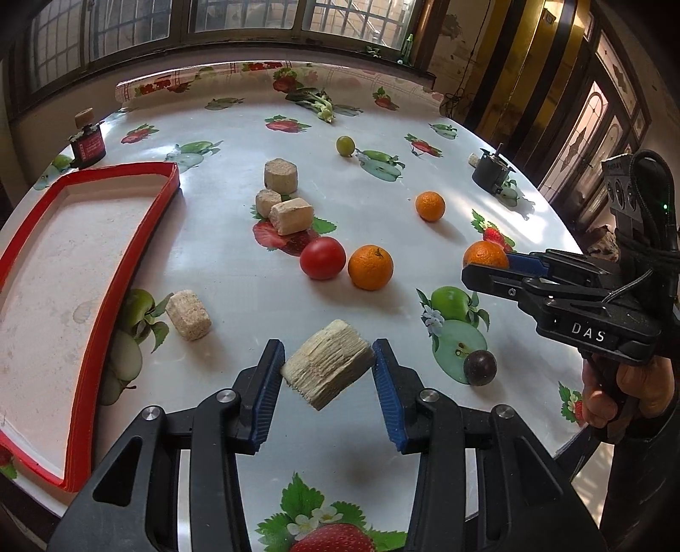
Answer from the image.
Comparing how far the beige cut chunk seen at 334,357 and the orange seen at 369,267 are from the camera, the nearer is the beige cut chunk.
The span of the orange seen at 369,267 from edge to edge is 3.4 centimetres.
